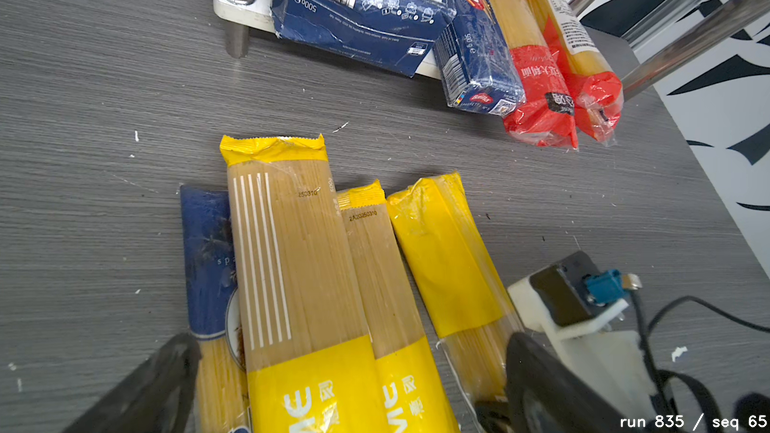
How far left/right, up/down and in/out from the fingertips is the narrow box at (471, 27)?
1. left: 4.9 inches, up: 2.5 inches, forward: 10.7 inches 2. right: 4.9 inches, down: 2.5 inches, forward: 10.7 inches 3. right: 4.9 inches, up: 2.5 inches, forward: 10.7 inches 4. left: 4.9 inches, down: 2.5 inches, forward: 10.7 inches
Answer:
3. right: 4.9 inches, up: 2.5 inches, forward: 10.7 inches
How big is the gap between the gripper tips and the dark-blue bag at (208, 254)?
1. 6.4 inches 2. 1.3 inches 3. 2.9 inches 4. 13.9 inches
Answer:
1. 6.4 inches
